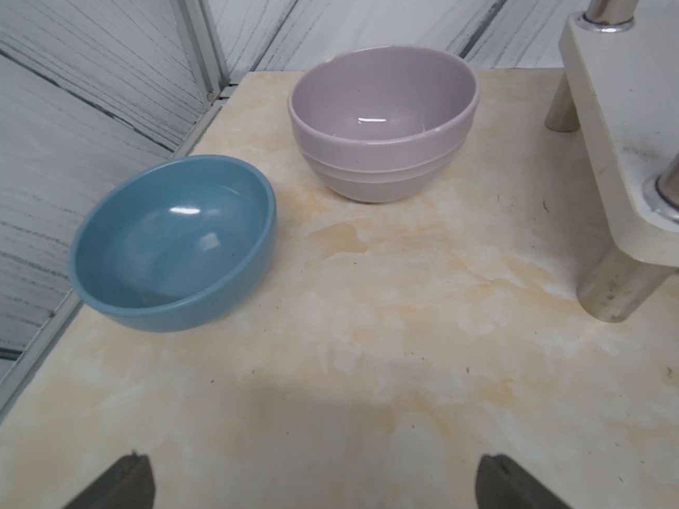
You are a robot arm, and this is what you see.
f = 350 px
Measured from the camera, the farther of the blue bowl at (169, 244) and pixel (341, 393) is the blue bowl at (169, 244).
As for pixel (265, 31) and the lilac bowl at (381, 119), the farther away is pixel (265, 31).
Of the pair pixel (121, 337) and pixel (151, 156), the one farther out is pixel (151, 156).
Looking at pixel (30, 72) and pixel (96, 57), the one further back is pixel (96, 57).
